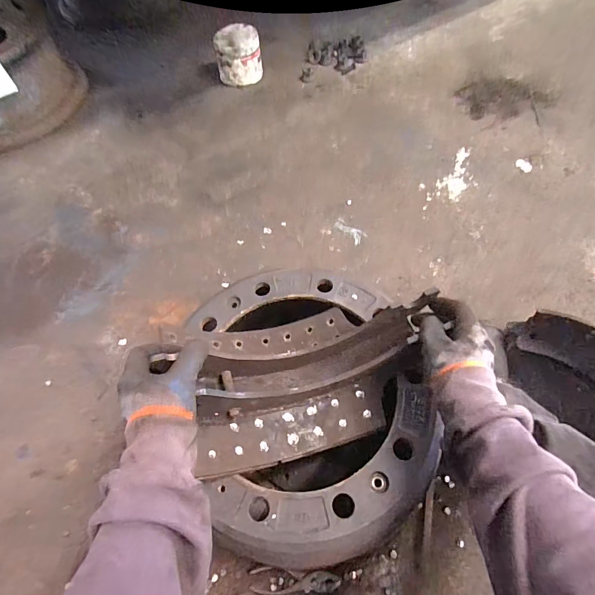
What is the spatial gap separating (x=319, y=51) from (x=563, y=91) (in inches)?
35.44

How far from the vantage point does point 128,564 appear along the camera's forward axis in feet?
0.95

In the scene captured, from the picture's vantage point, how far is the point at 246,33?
1365 millimetres

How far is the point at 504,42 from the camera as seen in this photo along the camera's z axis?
148.3cm

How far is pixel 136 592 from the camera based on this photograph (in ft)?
0.91

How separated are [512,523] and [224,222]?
2.990ft

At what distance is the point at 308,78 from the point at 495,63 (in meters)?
0.72

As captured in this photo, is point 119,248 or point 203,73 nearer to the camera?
point 119,248

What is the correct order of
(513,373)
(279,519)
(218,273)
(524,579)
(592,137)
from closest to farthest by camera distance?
(524,579), (279,519), (513,373), (218,273), (592,137)

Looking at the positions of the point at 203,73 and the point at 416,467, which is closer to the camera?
the point at 416,467

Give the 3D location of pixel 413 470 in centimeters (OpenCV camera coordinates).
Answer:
(14.9, 22.3, 48.8)

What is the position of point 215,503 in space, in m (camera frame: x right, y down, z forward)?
(-0.101, 0.253, 0.465)

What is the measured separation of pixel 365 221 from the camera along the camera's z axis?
103.9cm

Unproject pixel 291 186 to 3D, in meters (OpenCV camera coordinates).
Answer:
(-0.019, -0.328, 1.117)

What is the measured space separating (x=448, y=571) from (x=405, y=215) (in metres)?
0.80

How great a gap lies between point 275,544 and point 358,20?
6.441ft

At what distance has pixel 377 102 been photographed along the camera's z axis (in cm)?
130.1

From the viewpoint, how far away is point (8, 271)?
3.309 ft

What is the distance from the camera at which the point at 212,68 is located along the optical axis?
1.49 m

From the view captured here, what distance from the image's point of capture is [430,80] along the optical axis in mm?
1381

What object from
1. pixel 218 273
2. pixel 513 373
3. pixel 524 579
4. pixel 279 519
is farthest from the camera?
pixel 218 273

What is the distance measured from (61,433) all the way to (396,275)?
0.81 metres

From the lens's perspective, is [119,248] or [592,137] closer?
[119,248]
